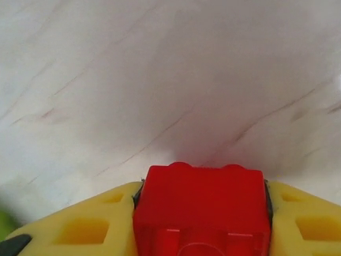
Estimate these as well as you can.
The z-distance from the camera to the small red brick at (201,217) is seven centimetres.
